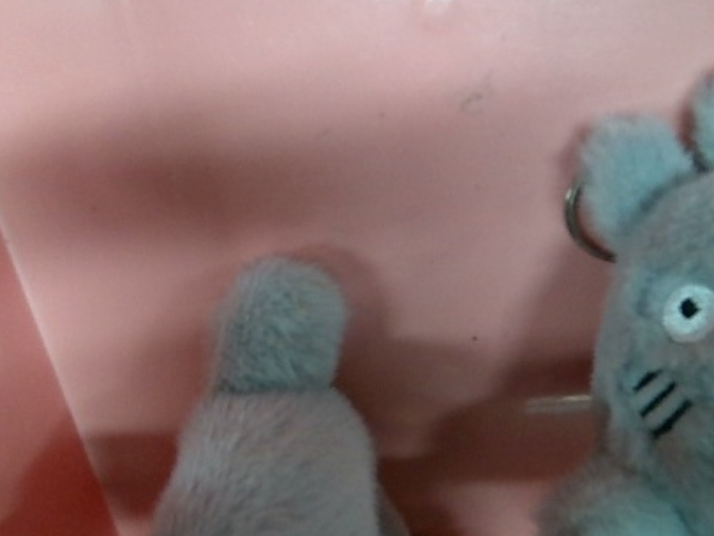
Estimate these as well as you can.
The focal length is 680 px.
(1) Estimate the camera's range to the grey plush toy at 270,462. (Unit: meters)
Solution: 0.118 meters
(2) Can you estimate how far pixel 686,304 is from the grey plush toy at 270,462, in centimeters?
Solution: 7.4 centimeters
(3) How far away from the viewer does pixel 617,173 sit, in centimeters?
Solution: 13.3 centimeters
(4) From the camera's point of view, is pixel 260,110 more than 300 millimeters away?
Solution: nope
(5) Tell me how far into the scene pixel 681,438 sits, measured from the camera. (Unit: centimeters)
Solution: 10.8 centimeters
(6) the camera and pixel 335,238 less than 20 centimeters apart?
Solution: yep
